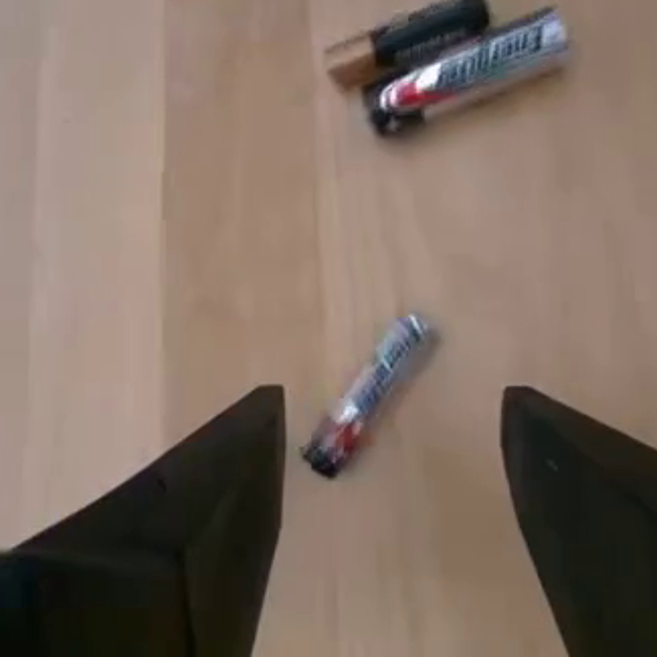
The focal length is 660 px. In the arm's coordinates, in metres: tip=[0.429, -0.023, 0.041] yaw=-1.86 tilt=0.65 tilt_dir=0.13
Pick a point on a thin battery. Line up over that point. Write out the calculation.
Thin battery: at (370, 393)
Where the gripper would land: (452, 426)
Offset right in the image ~ -0.019 m
Offset up in the image ~ 0.009 m
Image right, in the arm's axes = (cos(yaw), sin(yaw)) = (cos(-1.86), sin(-1.86)) = (-0.285, -0.958)
Image up, in the arm's axes = (-sin(yaw), cos(yaw)) = (0.958, -0.285)
Move = offset right * image right + offset up * image up = -0.019 * (-0.285, -0.958) + 0.009 * (0.958, -0.285) = (0.014, 0.016) m
Goal = tip + move = (0.429, -0.023) + (0.014, 0.016) = (0.443, -0.007) m
Distance to move = sqrt(0.014**2 + 0.016**2) = 0.021 m
Lined up already (within 0.02 m)? 0.021 >= 0.02, so no
